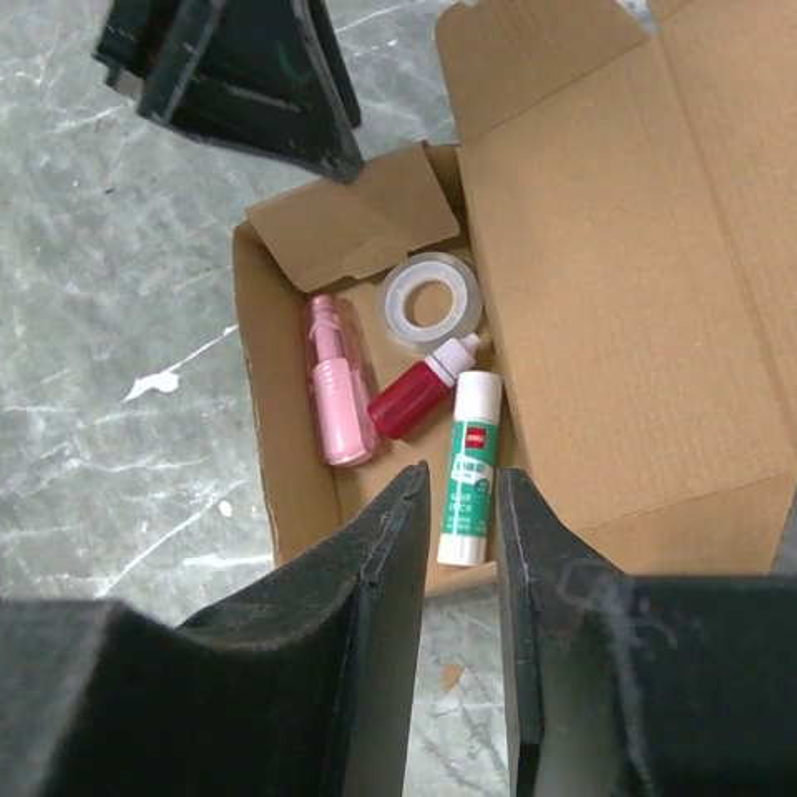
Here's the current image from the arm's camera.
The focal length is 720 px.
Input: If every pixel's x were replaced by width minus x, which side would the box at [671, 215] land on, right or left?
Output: left
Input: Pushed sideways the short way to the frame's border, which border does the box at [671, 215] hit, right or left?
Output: right
